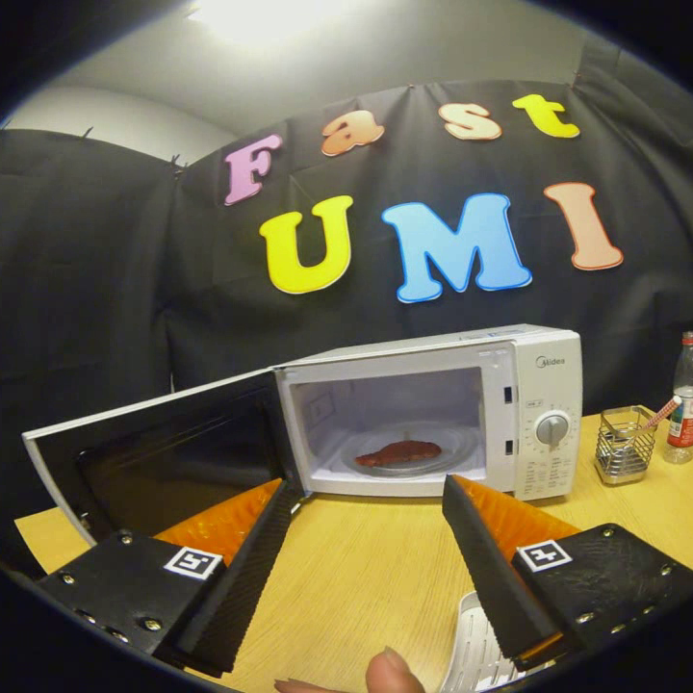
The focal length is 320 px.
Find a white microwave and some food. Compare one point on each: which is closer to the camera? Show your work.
White microwave: at (460, 402), depth ≈ 57.6 cm
Food: at (405, 450), depth ≈ 46.3 cm
Comparison: 46.3 < 57.6
Closer to the camera: food
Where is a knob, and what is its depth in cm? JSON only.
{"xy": [554, 424], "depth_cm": 27.4}
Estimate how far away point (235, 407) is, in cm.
30.3
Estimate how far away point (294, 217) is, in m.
0.83
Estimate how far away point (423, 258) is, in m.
0.71
